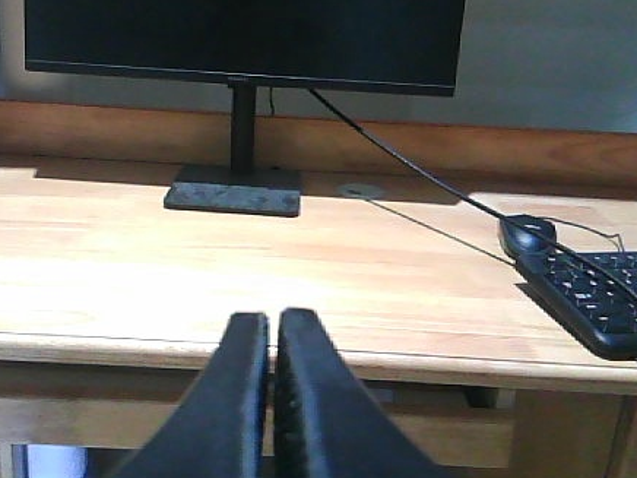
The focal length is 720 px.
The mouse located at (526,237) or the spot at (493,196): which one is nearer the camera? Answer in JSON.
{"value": "mouse located at (526,237)"}
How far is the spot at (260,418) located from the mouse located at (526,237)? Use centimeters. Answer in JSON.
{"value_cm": 78.4}
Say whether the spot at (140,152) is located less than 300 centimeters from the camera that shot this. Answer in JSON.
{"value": true}
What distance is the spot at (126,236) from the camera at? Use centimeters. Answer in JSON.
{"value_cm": 79.7}
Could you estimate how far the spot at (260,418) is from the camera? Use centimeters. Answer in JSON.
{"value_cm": 8.8}
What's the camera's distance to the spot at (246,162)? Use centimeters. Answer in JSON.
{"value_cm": 101.2}
